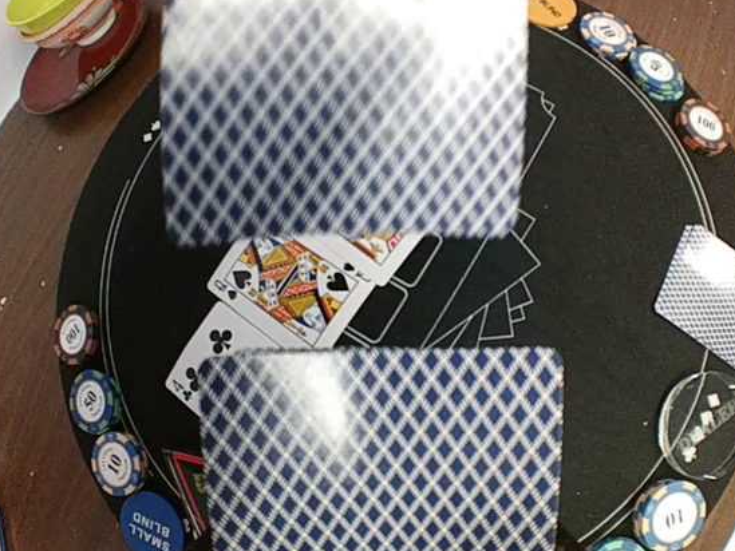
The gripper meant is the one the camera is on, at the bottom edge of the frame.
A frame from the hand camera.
Where does the card @ (715, 297) sit laterally compared with the fingertips? Roughly is fine. Say it as you would aloud.
=> Right one hundred ninety-two millimetres
Is the card @ (715, 297) beyond where the jaws end up after a 54 millimetres advance along their pointing direction? Return a boolean.
=> True
